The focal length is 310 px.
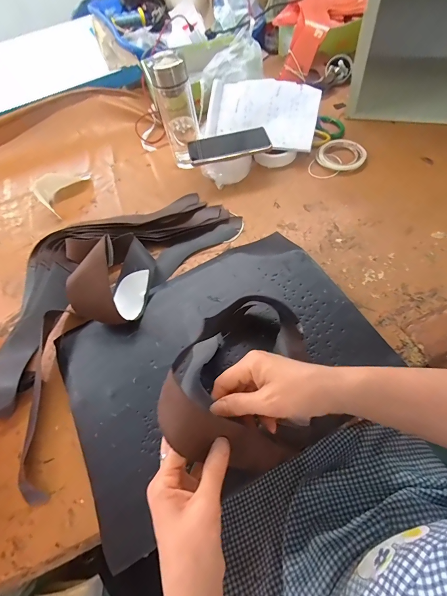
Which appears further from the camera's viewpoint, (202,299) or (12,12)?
(12,12)

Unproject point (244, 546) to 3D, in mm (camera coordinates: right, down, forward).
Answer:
(31, 362, 444)

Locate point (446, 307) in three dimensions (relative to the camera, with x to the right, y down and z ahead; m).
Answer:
(0.325, 0.014, 0.437)

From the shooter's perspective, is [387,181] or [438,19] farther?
[438,19]

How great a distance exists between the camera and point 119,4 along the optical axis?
1169 millimetres

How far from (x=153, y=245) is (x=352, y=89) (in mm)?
549

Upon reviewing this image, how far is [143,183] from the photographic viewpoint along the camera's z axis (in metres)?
0.68

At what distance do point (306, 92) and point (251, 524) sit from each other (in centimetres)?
77.9

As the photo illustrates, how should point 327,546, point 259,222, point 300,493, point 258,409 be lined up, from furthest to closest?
point 259,222 > point 300,493 > point 327,546 > point 258,409

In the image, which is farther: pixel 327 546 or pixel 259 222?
pixel 259 222

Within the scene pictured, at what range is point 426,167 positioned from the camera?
0.59 meters

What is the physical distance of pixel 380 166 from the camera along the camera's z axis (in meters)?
0.61

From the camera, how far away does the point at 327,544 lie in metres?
0.38

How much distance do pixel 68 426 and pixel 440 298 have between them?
1.859 feet

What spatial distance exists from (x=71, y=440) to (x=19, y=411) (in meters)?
0.09

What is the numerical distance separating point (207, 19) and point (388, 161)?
2.866 ft

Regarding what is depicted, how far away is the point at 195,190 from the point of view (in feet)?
2.09

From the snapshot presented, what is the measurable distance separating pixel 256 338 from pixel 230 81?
600mm

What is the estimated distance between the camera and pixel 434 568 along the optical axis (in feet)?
0.67

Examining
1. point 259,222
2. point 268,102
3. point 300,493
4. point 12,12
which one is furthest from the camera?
point 12,12

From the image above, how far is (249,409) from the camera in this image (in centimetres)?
28.7

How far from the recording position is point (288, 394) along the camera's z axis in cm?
27.1

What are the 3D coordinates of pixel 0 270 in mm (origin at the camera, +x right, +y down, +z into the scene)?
(-421, -52, 591)
